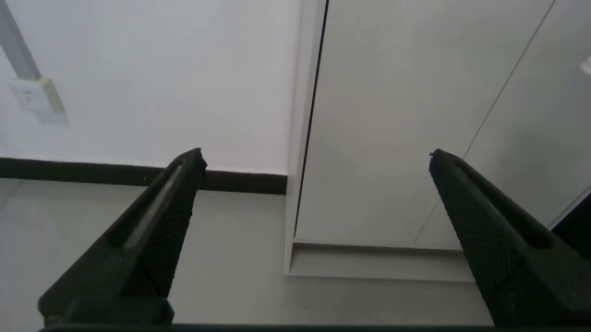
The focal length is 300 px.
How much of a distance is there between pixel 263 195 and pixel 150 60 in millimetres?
387

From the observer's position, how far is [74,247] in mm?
613

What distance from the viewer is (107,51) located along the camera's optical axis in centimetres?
55.7

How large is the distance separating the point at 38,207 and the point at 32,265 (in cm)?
15.4

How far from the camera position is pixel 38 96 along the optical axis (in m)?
0.581

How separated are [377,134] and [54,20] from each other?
589mm

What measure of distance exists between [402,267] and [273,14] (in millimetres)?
566

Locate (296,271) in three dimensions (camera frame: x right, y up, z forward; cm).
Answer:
(0.7, -20.6, 60.6)

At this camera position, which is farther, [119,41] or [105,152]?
[105,152]

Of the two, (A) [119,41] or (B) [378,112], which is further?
(A) [119,41]

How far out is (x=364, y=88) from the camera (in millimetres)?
350

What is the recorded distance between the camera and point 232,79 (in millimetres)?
593

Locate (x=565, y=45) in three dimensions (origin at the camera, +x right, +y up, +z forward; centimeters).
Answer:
(30.2, 13.8, 32.9)

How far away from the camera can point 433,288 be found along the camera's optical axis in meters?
0.633

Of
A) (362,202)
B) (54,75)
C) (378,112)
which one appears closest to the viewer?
(378,112)

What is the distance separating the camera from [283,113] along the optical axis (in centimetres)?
63.9

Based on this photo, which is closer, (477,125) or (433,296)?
(477,125)

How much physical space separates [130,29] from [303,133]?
399mm

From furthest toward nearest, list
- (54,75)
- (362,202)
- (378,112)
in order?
1. (54,75)
2. (362,202)
3. (378,112)

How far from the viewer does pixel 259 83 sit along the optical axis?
598 mm

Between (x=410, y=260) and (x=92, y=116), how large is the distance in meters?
0.750

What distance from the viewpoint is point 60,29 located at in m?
0.533

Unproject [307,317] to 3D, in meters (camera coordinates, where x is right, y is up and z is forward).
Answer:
(0.025, -0.277, 0.558)
